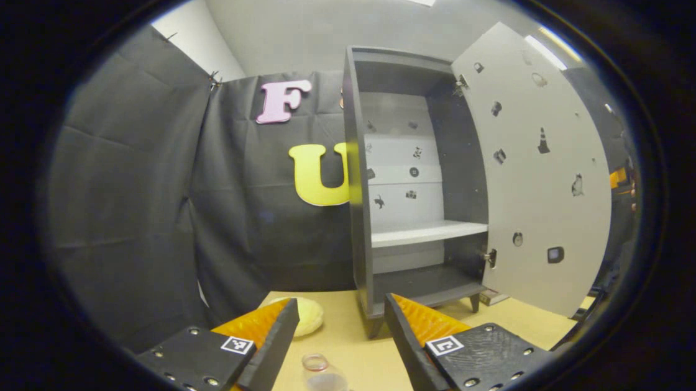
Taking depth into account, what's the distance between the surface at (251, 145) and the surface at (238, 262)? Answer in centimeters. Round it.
64 cm
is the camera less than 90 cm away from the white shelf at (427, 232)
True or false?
true
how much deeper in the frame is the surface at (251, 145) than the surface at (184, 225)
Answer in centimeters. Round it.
21 cm
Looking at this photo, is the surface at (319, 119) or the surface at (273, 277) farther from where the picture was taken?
the surface at (319, 119)
